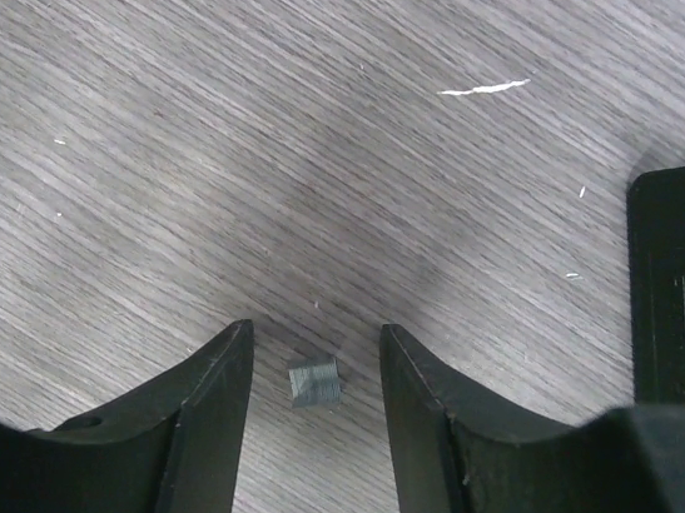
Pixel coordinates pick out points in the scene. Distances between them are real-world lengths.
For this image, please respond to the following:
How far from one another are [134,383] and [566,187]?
0.480 ft

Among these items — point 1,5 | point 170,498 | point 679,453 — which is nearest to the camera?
point 679,453

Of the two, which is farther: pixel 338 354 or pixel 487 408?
pixel 338 354

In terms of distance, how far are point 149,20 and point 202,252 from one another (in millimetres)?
69

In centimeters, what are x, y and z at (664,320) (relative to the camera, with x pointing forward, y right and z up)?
(13.8, 8.9, -1.8)

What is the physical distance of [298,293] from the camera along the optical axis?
0.15m

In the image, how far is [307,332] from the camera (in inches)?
5.98

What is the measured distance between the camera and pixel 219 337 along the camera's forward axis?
0.13m

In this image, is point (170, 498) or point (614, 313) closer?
point (170, 498)

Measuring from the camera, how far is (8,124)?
14.6 centimetres

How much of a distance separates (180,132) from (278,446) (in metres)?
0.10

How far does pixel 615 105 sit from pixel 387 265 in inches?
3.15

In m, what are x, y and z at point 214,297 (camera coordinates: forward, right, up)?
(0.151, -0.040, -0.013)

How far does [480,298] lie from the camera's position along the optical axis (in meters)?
0.15

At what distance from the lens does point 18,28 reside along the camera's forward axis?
143 millimetres

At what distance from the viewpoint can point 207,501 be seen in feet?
0.30

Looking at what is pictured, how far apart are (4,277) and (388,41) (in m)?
0.14

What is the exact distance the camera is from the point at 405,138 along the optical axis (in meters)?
0.15

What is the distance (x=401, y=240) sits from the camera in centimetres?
14.9

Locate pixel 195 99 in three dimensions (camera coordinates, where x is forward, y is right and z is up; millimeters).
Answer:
(145, -43, 46)

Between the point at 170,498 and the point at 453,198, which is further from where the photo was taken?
the point at 453,198

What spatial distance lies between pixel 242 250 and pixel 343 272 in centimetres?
3.2

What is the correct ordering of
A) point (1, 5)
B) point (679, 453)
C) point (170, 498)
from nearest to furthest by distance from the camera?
point (679, 453)
point (170, 498)
point (1, 5)
